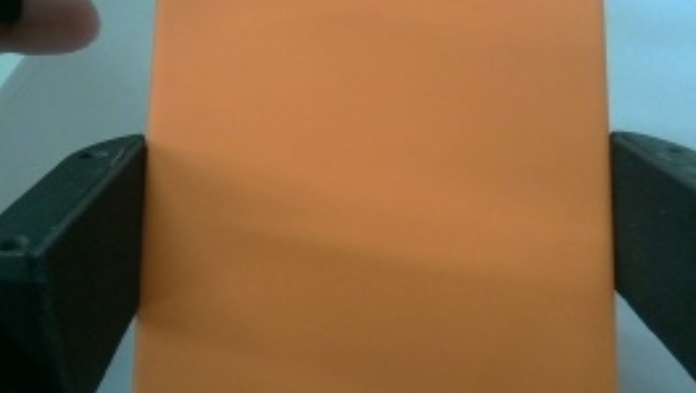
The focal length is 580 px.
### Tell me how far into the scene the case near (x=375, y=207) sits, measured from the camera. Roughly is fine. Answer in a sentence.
The case near (x=375, y=207) sits 9 cm from the camera.

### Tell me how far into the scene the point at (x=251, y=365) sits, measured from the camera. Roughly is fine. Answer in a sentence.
The point at (x=251, y=365) sits 9 cm from the camera.

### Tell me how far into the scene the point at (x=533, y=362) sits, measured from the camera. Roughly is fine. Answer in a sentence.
The point at (x=533, y=362) sits 9 cm from the camera.

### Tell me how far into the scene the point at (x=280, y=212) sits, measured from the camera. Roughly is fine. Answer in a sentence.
The point at (x=280, y=212) sits 9 cm from the camera.

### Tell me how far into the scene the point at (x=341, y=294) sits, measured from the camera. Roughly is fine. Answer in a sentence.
The point at (x=341, y=294) sits 9 cm from the camera.

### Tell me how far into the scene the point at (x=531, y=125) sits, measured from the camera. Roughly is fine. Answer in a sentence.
The point at (x=531, y=125) sits 9 cm from the camera.

